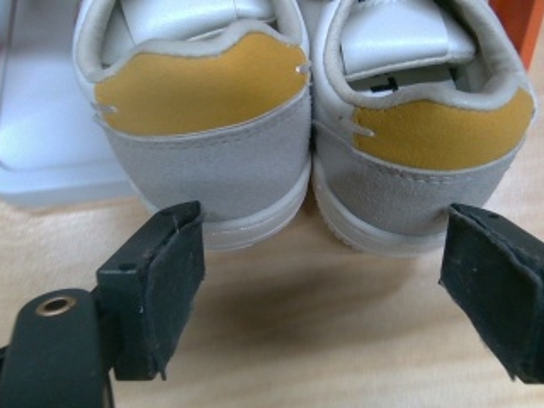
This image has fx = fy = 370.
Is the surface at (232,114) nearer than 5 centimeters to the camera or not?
No.
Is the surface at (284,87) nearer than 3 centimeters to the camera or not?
No.
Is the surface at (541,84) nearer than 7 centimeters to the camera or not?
No.
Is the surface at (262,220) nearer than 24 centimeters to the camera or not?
Yes.
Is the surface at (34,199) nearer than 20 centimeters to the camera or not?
Yes.
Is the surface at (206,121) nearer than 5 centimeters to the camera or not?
No.
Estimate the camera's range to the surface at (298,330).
13.3 centimeters.
